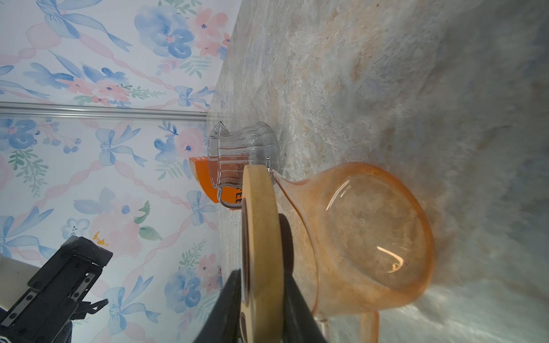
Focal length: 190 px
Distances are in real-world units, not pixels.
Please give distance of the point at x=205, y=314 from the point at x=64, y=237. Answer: 567 mm
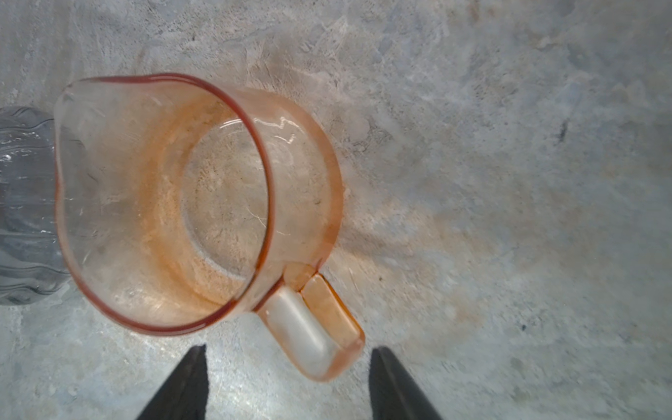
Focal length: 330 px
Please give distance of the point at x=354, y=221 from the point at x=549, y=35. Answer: 123 mm
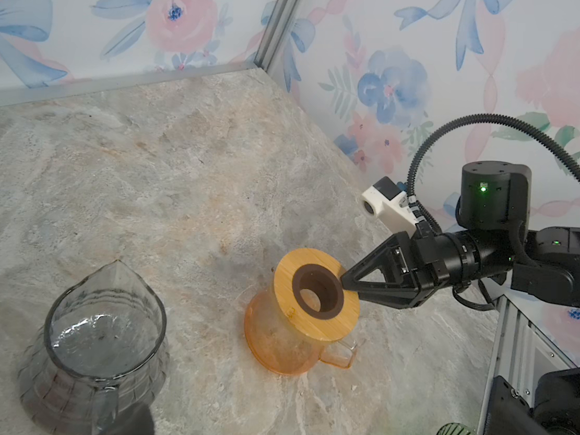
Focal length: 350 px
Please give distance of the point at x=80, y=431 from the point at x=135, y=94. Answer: 439 mm
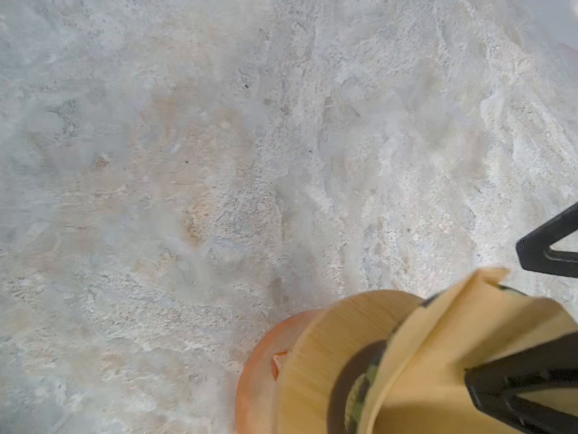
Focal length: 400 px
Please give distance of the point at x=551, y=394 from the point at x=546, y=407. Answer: 4 mm
